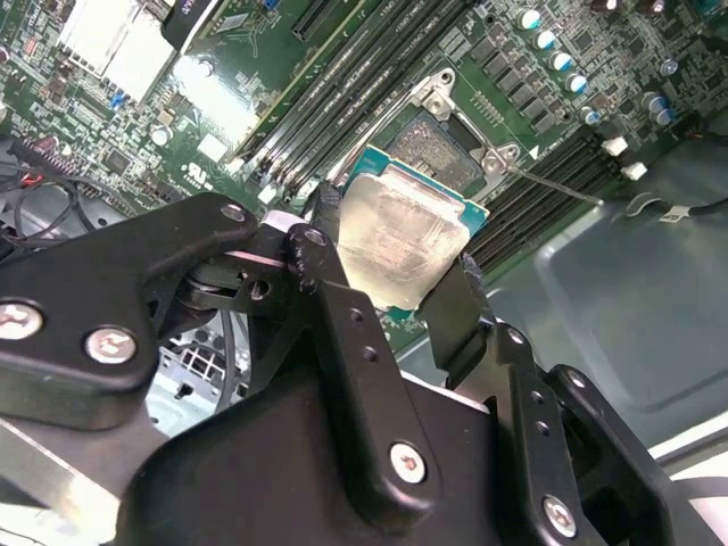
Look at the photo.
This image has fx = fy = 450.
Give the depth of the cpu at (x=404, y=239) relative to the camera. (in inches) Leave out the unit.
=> 5.7
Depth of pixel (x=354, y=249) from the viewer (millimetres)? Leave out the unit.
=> 147
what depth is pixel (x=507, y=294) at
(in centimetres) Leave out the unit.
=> 28.4
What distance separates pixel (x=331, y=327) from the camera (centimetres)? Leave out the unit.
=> 8.1
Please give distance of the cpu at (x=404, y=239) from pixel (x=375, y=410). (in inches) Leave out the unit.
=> 3.3
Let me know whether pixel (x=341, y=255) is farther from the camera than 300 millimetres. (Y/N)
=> N
